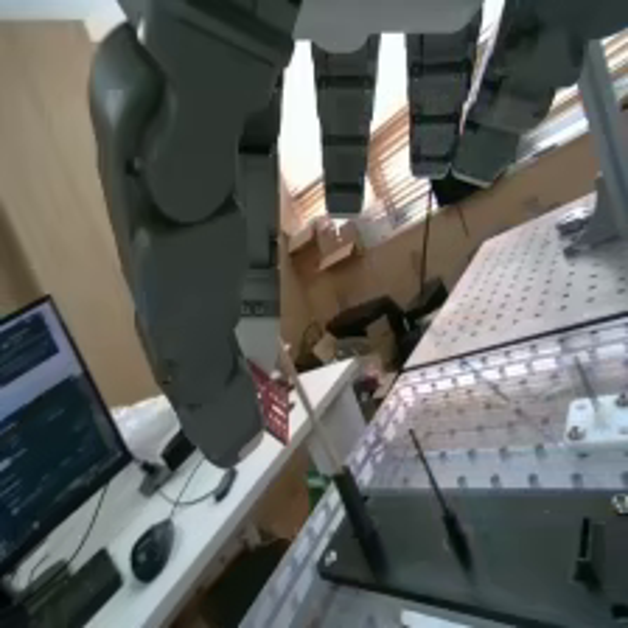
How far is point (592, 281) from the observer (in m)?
0.418

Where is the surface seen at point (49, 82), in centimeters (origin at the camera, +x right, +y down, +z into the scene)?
(-167.1, -107.9, 236.8)

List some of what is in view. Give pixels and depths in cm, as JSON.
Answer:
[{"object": "mouse", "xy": [152, 550], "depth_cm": 58.5}, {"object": "screen", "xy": [49, 421], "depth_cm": 77.9}]

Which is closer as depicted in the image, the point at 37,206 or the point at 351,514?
the point at 351,514

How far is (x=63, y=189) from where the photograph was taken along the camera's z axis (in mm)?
2288

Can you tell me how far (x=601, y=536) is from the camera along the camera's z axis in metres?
0.193

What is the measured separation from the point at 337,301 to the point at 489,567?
3327 millimetres

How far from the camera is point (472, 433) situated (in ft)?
1.071

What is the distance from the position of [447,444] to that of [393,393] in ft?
0.447

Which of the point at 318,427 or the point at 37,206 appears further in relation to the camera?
the point at 37,206

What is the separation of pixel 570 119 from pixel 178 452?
95.34 inches

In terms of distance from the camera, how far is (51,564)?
85.6 cm

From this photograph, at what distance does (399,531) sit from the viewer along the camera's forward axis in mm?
272

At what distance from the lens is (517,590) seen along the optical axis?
19.5 cm

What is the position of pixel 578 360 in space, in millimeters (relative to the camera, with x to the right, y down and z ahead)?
(222, 30, 324)

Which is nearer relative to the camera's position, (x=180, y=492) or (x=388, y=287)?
(x=180, y=492)

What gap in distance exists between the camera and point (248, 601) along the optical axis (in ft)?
2.873

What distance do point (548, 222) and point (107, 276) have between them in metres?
2.413
